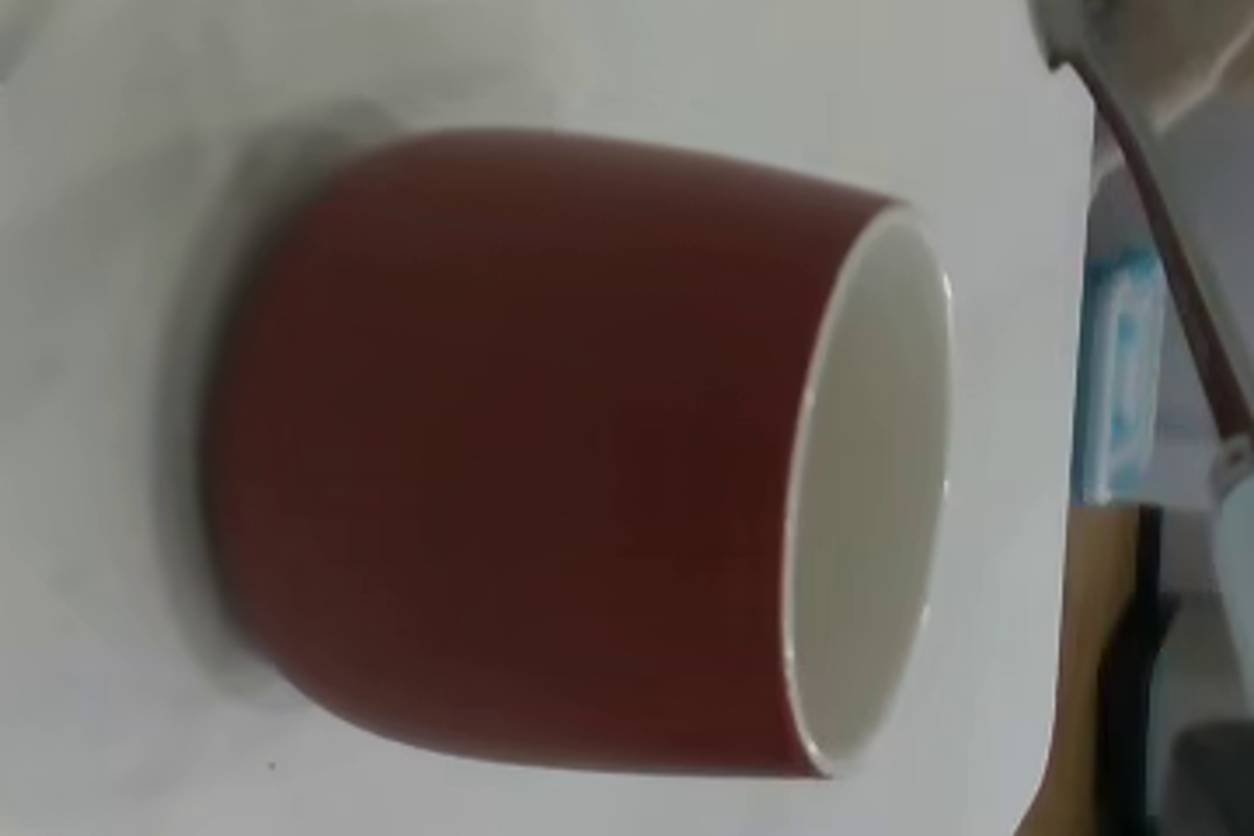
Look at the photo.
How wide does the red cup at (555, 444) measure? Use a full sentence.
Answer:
The width of the red cup at (555, 444) is 11.5 cm.
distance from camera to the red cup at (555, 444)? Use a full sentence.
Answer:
The estimated depth of the red cup at (555, 444) from the camera is 27.0 cm.
